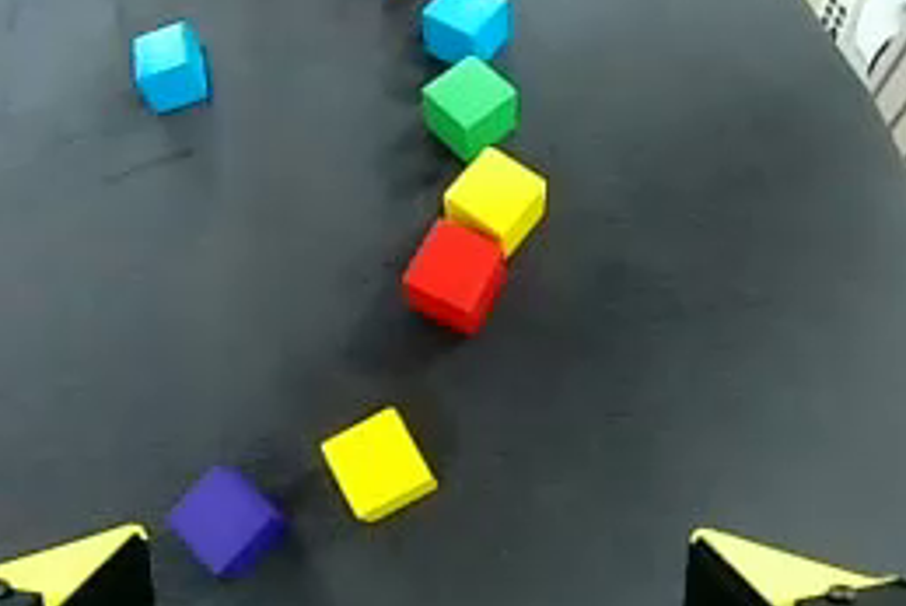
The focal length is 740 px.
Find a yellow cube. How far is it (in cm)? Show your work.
Position in the image: (376, 464)
Edges: (355, 424), (401, 510)
Size in the image = sqrt((401 - 355)^2 + (510 - 424)^2) = 98 px
Real size ≈ 3.6 cm
Depth = focal length * real size / size in the image = 740 * 3.6 / 98 = 27.2 cm
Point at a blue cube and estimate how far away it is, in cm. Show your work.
Position in the image: (470, 19)
Edges: (421, 21), (508, 21)
Size in the image = 508 - 421 = 87 px
Real size ≈ 4.2 cm
Depth = focal length * real size / size in the image = 740 * 4.2 / 87 = 35.7 cm
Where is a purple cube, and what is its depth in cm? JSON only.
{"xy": [222, 516], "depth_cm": 25.4}
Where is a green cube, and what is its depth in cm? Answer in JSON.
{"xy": [470, 106], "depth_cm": 31.2}
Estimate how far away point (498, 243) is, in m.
0.290
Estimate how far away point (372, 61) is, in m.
0.363
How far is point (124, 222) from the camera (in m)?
0.342
